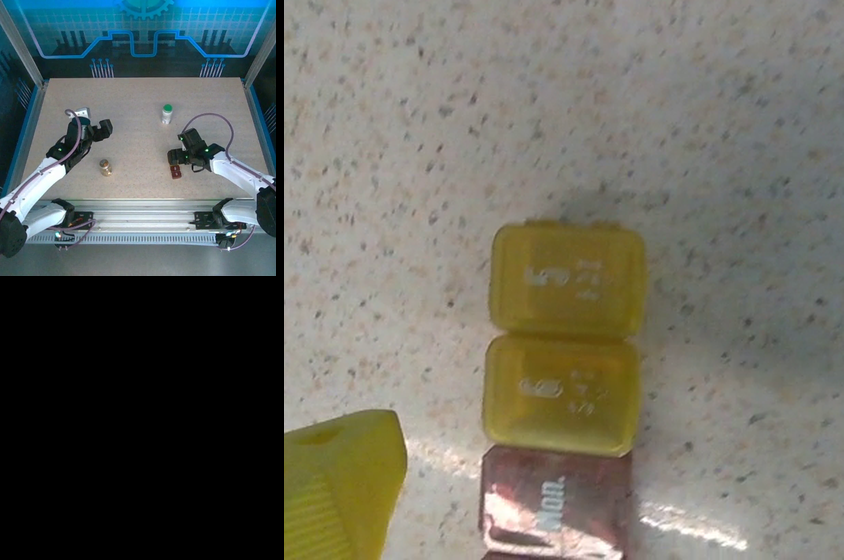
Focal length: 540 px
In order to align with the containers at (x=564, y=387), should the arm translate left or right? left
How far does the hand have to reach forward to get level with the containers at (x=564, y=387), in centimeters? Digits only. 3.8
